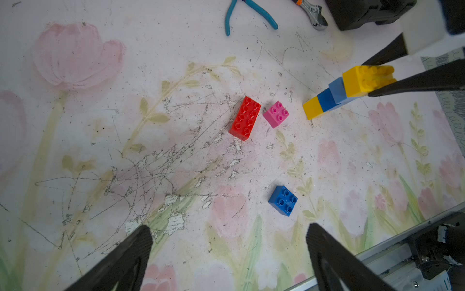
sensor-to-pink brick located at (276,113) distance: 0.285 m
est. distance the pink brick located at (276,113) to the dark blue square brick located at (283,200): 0.135 m
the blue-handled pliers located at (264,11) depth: 0.344 m
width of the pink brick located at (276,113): 0.037 m
